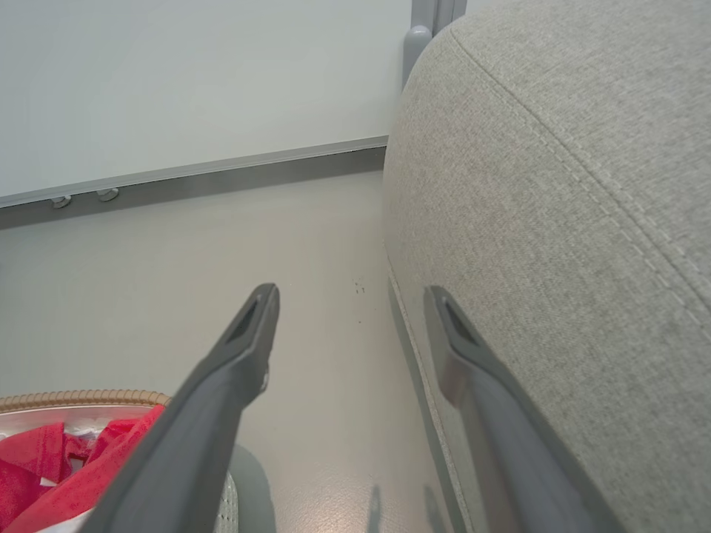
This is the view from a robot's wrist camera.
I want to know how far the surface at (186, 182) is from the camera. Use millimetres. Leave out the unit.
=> 687
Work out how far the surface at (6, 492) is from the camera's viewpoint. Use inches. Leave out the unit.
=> 9.6
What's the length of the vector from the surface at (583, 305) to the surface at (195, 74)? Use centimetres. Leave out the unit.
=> 55.0
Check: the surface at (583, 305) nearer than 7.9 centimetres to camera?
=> no
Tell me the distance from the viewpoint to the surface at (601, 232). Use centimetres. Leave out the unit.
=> 13.7
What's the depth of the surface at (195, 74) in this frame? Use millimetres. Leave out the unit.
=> 494
